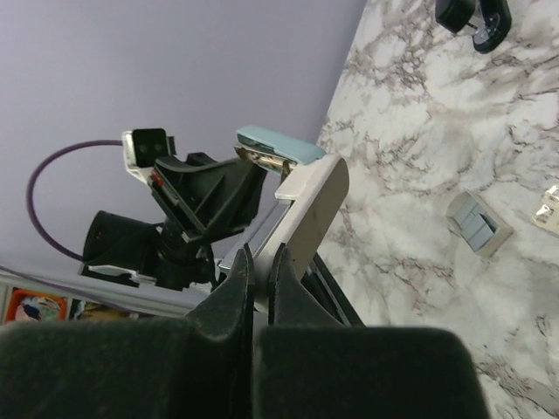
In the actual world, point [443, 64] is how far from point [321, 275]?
0.344 m.
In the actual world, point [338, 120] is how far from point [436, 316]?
0.472 m.
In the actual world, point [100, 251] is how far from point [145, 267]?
0.051 m.
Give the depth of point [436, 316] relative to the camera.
0.303 m.
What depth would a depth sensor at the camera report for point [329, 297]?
0.509 m.
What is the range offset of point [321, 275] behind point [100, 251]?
0.199 m.
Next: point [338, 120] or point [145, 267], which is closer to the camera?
Point [145, 267].
